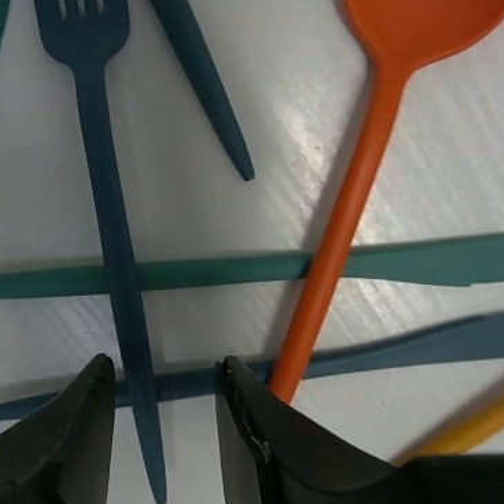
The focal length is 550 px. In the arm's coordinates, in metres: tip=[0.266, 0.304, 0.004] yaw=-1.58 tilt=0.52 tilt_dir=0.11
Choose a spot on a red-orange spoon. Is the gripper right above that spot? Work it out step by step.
Red-orange spoon: at (422, 2)
Where the gripper would land: (169, 340)
Offset right in the picture ≈ 0.060 m
Offset up in the picture ≈ 0.091 m
Picture right, in the arm's axes = (cos(yaw), sin(yaw)) = (cos(-1.58), sin(-1.58)) = (-0.009, -1.000)
Picture up, in the arm's axes = (-sin(yaw), cos(yaw)) = (1.000, -0.009)
Move = offset right × picture right + offset up × picture up = 0.060 × (-0.009, -1.000) + 0.091 × (1.000, -0.009) = (0.090, -0.061) m
Goal = tip + move = (0.266, 0.304) + (0.090, -0.061) = (0.356, 0.243) m
Length of the move = √(0.090² + (-0.061)²) = 0.109 m
Lined up (within 0.02 m)? 0.109 ≥ 0.02, so no
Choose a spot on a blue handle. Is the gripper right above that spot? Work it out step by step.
Blue handle: at (120, 268)
Where the gripper would land: (169, 340)
Offset right in the picture ≈ -0.013 m
Offset up in the picture ≈ 0.023 m
Picture right, in the arm's axes = (cos(yaw), sin(yaw)) = (cos(-1.58), sin(-1.58)) = (-0.009, -1.000)
Picture up, in the arm's axes = (-sin(yaw), cos(yaw)) = (1.000, -0.009)
Move = offset right × picture right + offset up × picture up = -0.013 × (-0.009, -1.000) + 0.023 × (1.000, -0.009) = (0.023, 0.013) m
Goal = tip + move = (0.266, 0.304) + (0.023, 0.013) = (0.289, 0.317) m
Length of the move = √(0.023² + 0.013²) = 0.026 m
Lined up (within 0.02 m)? 0.026 ≥ 0.02, so no
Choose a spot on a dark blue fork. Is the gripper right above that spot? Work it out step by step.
Dark blue fork: at (79, 4)
Where the gripper would land: (169, 340)
Offset right in the picture ≈ -0.022 m
Offset up in the picture ≈ 0.092 m
Picture right, in the arm's axes = (cos(yaw), sin(yaw)) = (cos(-1.58), sin(-1.58)) = (-0.009, -1.000)
Picture up, in the arm's axes = (-sin(yaw), cos(yaw)) = (1.000, -0.009)
Move = offset right × picture right + offset up × picture up = -0.022 × (-0.009, -1.000) + 0.092 × (1.000, -0.009) = (0.092, 0.021) m
Goal = tip + move = (0.266, 0.304) + (0.092, 0.021) = (0.358, 0.325) m
Length of the move = √(0.092² + 0.021²) = 0.094 m
Lined up (within 0.02 m)? 0.094 ≥ 0.02, so no
